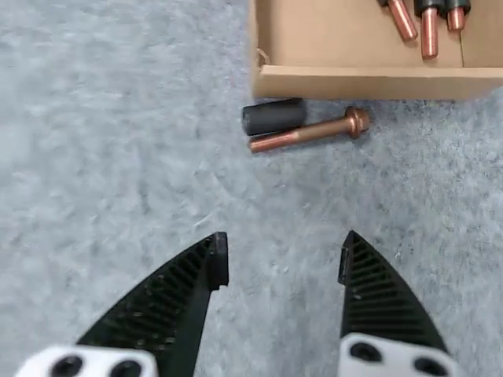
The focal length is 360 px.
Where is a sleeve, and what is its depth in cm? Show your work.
Pixel: (274, 117)
Endpoints: (242, 123), (307, 111)
Apparent size = √((307 - 242)² + (123 - 111)²) = 66 px
Real size ≈ 4.1 cm
Distance = focal length · real size / apparent size = 360 · 4.1 / 66 = 22.4 cm
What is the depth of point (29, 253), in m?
0.216
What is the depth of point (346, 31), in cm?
24.0
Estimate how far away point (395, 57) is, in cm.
23.9
